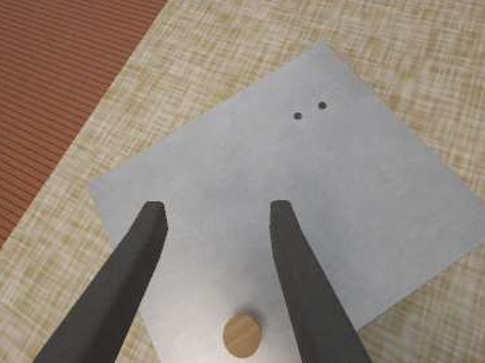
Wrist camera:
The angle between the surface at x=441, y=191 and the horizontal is 0 deg.
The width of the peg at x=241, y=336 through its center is 2 cm.
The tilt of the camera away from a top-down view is 19 deg.
